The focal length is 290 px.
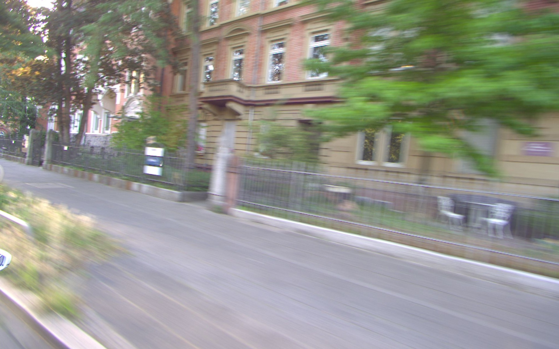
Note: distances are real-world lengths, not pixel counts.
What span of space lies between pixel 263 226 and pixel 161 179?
4655 mm

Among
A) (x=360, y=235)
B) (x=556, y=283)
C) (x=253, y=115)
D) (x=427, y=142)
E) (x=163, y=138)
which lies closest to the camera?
(x=556, y=283)

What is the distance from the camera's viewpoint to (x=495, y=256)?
421 centimetres

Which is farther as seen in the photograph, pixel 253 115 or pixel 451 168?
pixel 253 115

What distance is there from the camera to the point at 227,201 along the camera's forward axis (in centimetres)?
710

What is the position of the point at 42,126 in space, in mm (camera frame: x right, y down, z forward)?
(-26292, -5908, 31738)

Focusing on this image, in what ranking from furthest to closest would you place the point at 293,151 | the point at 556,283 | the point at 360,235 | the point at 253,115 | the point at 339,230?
the point at 253,115
the point at 293,151
the point at 339,230
the point at 360,235
the point at 556,283

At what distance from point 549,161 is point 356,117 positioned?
22.4ft

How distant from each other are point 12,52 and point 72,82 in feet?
19.8

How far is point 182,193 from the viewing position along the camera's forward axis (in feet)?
27.5

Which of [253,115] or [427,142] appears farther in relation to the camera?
[253,115]

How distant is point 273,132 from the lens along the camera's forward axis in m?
6.65

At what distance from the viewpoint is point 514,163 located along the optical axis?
867 cm

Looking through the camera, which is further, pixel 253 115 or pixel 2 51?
pixel 253 115

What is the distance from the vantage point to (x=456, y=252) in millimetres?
4671

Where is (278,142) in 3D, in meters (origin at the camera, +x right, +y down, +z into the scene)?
(-0.06, -0.89, 6.76)

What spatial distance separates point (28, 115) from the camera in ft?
91.8

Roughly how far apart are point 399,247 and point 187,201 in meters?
6.15

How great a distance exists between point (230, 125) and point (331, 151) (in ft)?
20.6

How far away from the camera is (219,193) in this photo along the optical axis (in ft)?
23.8

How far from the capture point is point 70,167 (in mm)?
12977

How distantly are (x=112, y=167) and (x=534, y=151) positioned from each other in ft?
47.4

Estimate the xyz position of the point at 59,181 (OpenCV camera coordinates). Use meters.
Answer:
(-8.18, -0.01, 10.62)
